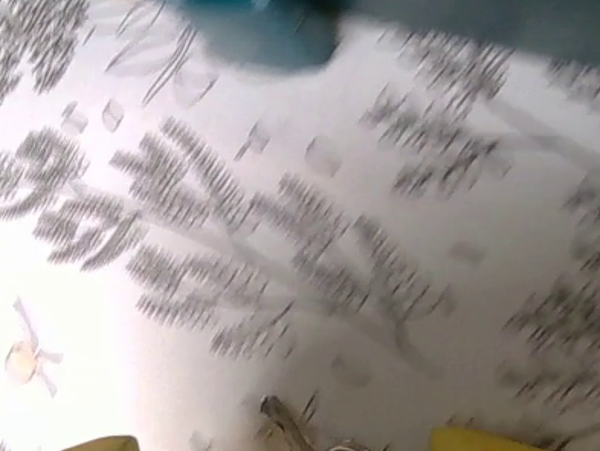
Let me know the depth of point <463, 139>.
9.6 centimeters
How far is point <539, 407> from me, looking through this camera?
9.0 centimeters
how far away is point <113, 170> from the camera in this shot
12.2 centimeters
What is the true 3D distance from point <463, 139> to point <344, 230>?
2.4 centimeters
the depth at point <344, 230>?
10.3 centimeters
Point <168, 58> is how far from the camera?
11.9 centimeters
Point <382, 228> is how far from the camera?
10.0 centimeters
